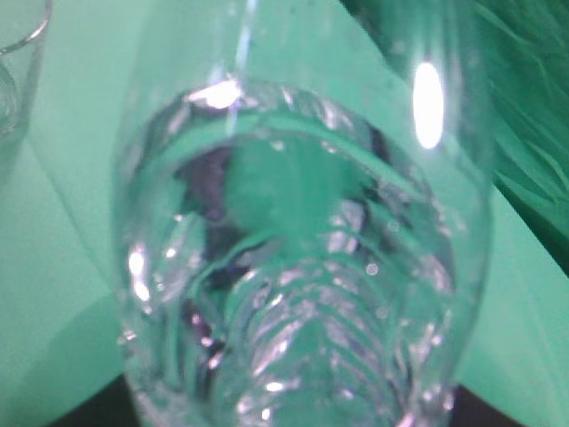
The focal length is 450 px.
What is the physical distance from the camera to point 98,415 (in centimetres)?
6.9

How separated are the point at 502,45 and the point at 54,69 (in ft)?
1.258

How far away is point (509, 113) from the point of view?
44.3 cm

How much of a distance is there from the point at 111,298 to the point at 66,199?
0.203 ft

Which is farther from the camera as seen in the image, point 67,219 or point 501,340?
point 501,340

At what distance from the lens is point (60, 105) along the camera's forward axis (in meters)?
0.279

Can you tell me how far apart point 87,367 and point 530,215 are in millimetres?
411

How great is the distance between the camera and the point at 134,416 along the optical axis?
2.73 inches

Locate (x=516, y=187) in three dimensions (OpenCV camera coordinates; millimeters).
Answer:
(230, -26, 454)

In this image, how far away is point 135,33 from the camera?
1.102ft

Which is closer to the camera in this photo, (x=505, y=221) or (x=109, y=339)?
(x=109, y=339)

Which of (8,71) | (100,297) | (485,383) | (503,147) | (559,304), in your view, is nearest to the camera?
(8,71)

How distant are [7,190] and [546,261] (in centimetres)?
41.9

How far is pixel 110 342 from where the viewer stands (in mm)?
227

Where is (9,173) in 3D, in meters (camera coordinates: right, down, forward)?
(-0.147, -0.022, 0.246)

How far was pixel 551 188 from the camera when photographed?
43.3cm

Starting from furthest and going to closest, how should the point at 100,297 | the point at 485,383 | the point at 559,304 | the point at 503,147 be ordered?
the point at 503,147 > the point at 559,304 > the point at 485,383 > the point at 100,297

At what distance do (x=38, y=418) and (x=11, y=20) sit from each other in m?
0.185

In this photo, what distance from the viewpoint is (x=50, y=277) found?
0.754ft

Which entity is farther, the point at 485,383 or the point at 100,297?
the point at 485,383

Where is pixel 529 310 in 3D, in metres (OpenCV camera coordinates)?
(0.195, 0.077, 0.370)

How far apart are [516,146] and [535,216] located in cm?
7.0

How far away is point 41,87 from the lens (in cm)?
28.0
